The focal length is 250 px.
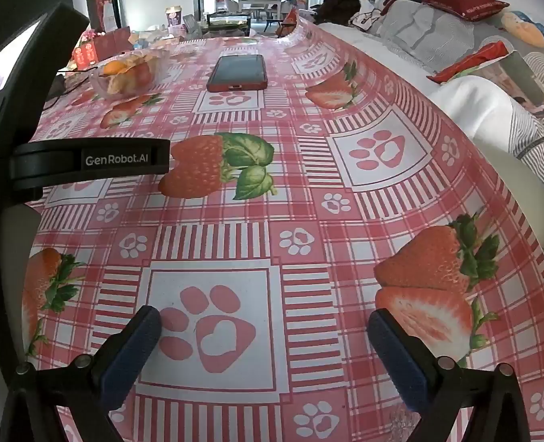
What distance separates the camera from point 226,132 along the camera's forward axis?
0.206 meters

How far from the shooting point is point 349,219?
147mm

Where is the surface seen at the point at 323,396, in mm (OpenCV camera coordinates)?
(23, 75, 86)

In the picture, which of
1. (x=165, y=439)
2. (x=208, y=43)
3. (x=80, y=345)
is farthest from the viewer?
(x=208, y=43)

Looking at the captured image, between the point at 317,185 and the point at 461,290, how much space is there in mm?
113

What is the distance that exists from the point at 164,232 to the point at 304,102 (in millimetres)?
205

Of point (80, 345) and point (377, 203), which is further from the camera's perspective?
point (377, 203)

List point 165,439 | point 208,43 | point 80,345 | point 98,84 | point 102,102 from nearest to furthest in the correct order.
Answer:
point 165,439 < point 80,345 < point 98,84 < point 102,102 < point 208,43

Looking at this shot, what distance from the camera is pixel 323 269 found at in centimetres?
12.7

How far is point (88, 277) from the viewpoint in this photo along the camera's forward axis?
0.115 m

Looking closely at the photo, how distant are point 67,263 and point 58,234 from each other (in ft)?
0.106

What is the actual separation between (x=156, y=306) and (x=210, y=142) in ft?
0.454

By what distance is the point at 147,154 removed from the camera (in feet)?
0.363

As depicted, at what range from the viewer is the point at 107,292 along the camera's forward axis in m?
0.112

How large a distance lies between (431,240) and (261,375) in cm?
11.6

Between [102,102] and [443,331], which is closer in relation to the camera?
[443,331]

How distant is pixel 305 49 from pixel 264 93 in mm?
225

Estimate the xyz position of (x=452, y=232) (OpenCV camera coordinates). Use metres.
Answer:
(0.102, 0.005, 0.113)

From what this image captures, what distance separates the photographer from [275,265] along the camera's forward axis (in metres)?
0.128

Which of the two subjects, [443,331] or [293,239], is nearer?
[443,331]

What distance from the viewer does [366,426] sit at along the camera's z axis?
7.5 centimetres

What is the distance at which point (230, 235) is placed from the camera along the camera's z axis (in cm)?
13.9

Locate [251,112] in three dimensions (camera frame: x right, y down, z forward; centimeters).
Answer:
(-2.0, -10.9, 23.3)
